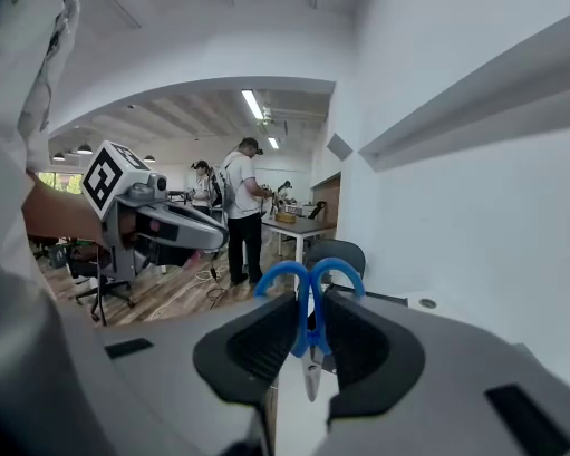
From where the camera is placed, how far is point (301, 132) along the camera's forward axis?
4.174m

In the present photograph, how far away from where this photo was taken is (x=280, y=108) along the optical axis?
2.883 metres

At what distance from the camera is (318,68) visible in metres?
1.070

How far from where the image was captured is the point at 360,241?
1.189 meters

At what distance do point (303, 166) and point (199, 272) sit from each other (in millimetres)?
4137

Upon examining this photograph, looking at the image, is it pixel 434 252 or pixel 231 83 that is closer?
pixel 434 252

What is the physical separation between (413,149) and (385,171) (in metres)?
0.309

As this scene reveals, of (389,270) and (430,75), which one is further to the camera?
(389,270)

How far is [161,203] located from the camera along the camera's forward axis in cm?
21.4

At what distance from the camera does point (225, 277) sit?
2161 mm

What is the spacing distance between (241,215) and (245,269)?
877 mm

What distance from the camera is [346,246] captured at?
1.174 metres

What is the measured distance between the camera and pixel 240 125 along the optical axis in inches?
183.30

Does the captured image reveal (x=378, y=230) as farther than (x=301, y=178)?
No

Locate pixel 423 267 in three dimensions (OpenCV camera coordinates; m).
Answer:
(0.605, 0.191, 0.600)

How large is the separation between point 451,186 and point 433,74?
1.364 feet

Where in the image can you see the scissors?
(285, 269)

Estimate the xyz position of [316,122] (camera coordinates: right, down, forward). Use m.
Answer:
(0.660, -2.406, 3.343)
